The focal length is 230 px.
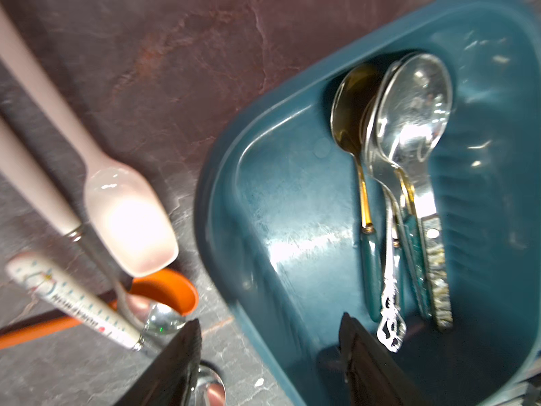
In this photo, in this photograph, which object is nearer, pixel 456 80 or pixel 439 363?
pixel 456 80

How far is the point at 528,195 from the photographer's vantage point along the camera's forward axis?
0.127 m

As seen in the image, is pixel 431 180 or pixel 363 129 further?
pixel 431 180

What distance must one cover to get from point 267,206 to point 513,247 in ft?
0.527

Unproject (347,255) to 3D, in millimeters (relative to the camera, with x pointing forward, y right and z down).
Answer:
(179, 60, 38)

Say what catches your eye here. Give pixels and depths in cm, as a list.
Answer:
- white spoon (132, 228): 12.9 cm
- orange spoon (168, 292): 14.8 cm

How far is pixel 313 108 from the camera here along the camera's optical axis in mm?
140

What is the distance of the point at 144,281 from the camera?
145 mm

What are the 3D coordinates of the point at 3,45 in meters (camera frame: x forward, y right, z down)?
(0.096, -0.113, -0.062)

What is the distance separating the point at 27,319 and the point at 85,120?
0.419 ft

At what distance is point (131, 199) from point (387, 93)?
147mm

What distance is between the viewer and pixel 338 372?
19.9cm

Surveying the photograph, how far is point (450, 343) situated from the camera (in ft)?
0.631

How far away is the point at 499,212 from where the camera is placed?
145 mm

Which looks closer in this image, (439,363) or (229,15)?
(229,15)

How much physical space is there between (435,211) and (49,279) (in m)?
0.236

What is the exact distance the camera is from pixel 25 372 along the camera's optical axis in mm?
157

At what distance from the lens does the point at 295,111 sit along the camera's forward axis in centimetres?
13.9
